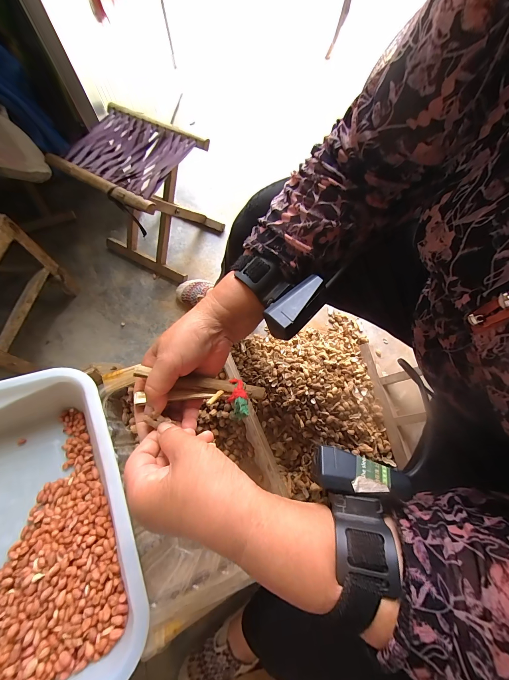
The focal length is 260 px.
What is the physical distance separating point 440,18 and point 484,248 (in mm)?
136

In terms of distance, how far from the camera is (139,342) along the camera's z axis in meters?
0.763

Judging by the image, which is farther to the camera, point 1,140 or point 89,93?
point 89,93

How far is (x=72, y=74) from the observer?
632 millimetres

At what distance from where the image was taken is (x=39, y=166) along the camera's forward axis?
27.55 inches

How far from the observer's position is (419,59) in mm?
167

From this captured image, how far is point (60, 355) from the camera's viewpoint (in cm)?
71.5

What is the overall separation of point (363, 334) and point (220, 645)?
0.737 metres

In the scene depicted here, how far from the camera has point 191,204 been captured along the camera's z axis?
1029mm

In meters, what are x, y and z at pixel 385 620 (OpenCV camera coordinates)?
(0.073, 0.155, 0.144)

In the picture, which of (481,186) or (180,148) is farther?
(180,148)

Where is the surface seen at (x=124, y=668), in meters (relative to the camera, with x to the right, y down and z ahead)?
(-0.134, 0.337, 0.267)

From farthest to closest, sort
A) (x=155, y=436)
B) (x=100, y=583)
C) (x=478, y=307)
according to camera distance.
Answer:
(x=100, y=583), (x=155, y=436), (x=478, y=307)

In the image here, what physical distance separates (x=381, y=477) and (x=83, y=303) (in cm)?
90.2

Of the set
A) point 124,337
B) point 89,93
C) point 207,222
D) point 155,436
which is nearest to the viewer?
point 155,436

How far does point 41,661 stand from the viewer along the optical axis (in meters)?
0.289

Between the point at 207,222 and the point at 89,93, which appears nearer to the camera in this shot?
the point at 207,222

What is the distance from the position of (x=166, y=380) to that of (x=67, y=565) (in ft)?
1.014

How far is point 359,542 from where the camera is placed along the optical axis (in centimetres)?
15.9

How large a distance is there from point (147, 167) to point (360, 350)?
0.730 meters

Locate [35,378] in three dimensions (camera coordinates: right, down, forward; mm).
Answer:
(-319, 57, 379)

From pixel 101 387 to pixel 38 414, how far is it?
0.112 m

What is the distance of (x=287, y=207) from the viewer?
25.8 centimetres
